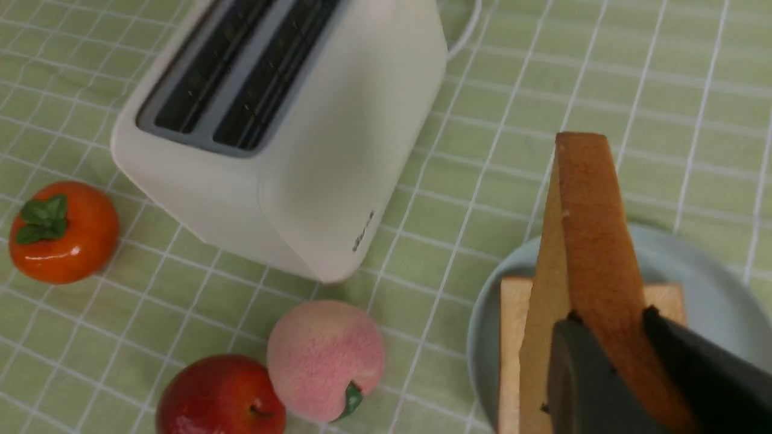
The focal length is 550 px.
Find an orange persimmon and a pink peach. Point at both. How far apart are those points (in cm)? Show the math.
Orange persimmon: pixel (63, 240), depth ≈ 44.5 cm
Pink peach: pixel (325, 345), depth ≈ 34.3 cm
Gap across the image ≈ 23.5 cm
Depth gap = 44.5 - 34.3 = 10.2 cm
Straight-line distance = √(gap across the image² + depth gap²) = √(23.5² + 10.2²) = 25.6 cm
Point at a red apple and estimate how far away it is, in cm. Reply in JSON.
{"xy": [218, 399], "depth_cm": 34.5}
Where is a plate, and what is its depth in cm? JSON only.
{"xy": [727, 318], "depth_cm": 36.0}
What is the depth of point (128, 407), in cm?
43.5
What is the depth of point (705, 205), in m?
0.41
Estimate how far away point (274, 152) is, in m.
0.29
